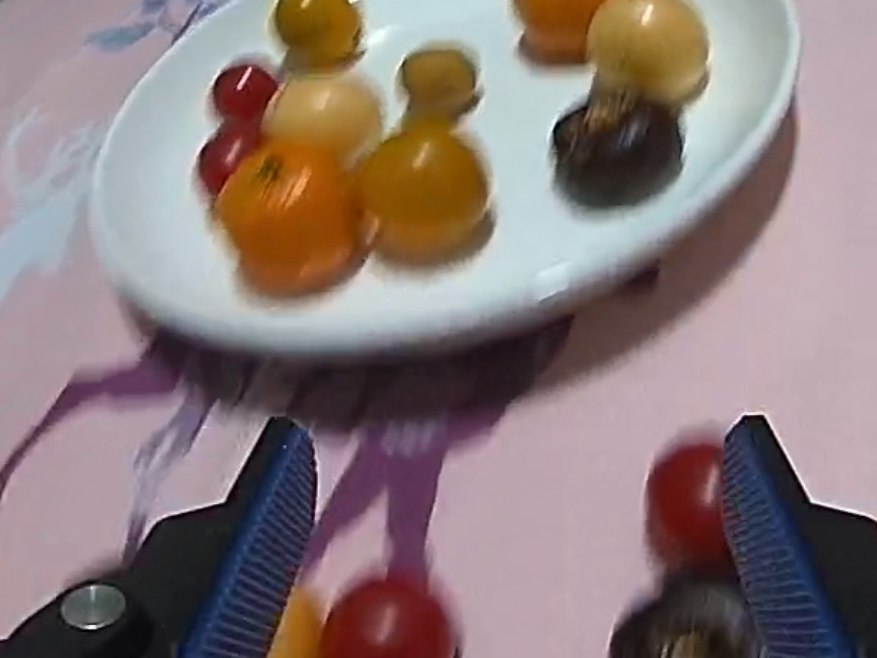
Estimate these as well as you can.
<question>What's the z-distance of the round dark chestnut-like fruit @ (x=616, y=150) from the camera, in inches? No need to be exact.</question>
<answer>10 in</answer>
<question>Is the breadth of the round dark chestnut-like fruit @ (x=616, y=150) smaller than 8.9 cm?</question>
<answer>yep</answer>
